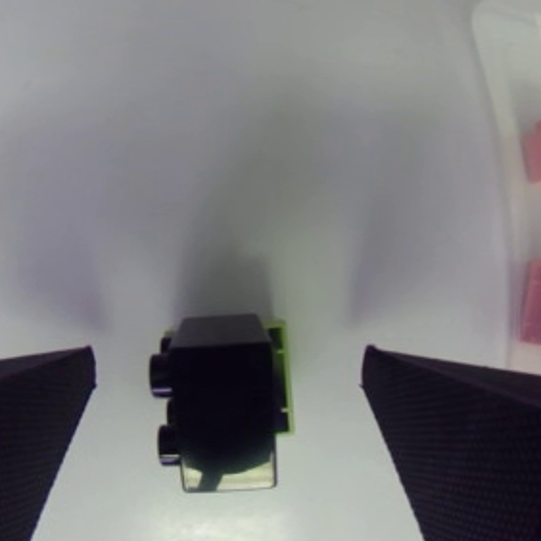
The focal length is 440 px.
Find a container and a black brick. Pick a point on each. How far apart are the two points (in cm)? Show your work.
Container: pixel (505, 35), depth ≈ 14.8 cm
Black brick: pixel (219, 403), depth ≈ 7.8 cm
Difference in the image plane ≈ 17.2 cm
Depth difference = 14.8 - 7.8 = 7.0 cm
Total distance = sqrt(difference in the image plane^2 + depth difference^2) = sqrt(17.2^2 + 7.0^2) = 18.6 cm
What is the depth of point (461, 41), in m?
0.15
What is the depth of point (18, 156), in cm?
13.4
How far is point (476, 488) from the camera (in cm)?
5.4
